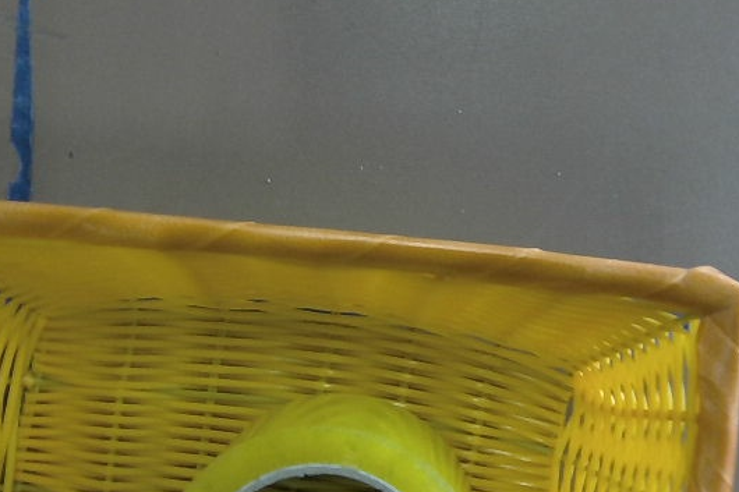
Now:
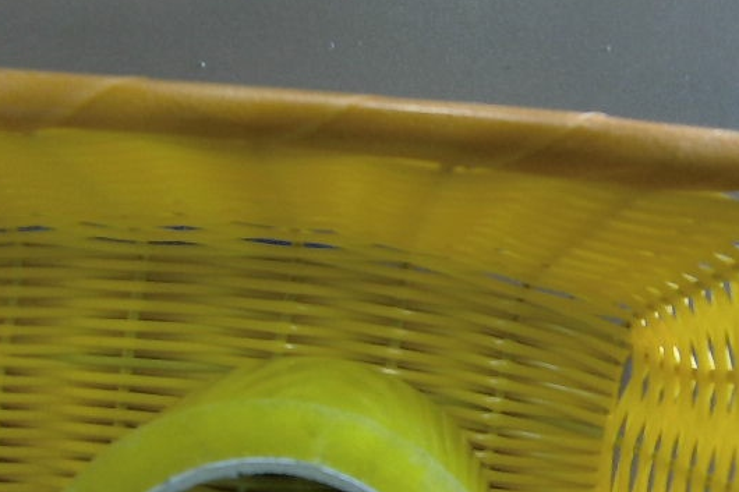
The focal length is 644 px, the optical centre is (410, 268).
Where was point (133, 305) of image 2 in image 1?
[217, 354]
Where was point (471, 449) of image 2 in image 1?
[458, 462]
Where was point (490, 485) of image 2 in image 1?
[471, 488]
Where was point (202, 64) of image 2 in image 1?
[268, 180]
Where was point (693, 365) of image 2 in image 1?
[612, 405]
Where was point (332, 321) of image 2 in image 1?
[359, 368]
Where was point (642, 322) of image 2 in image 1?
[580, 373]
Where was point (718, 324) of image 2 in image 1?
[627, 377]
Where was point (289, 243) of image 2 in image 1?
[330, 312]
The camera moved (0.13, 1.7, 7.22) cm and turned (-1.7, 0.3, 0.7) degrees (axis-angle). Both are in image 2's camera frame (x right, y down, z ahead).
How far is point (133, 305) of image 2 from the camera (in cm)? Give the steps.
In image 1: (217, 354)
Lens distortion: small
With the camera's turn undone = (217, 354) rotated by (1.7, -0.3, -0.7) degrees = (215, 337)
Disparity in x = 215 − 133 = 82 px
Pixels from centre = 215 − 410 = -195 px
Depth = (focal length × move right − pixels from centre × move ahead) ÷ disparity = (644 × 0.13 − (-195) × 7.22) ÷ 82 = (83.72 − (-1407.9)) ÷ 82 = 1491.62 ÷ 82 = 18.2 cm
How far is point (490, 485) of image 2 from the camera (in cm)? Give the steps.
In image 1: (471, 488)
Lens distortion: small
With the camera's turn undone = (471, 488) rotated by (1.7, -0.3, -0.7) degrees = (470, 466)
Disparity in x = 470 − 490 = -20 px
Pixels from centre = 470 − 410 = 60 px
Depth = (focal length × move right − pixels from centre × move ahead) ÷ disparity = (644 × 0.13 − 60 × 7.22) ÷ (-20) = (83.72 − 433.2) ÷ (-20) = -349.48 ÷ (-20) = 17.5 cm
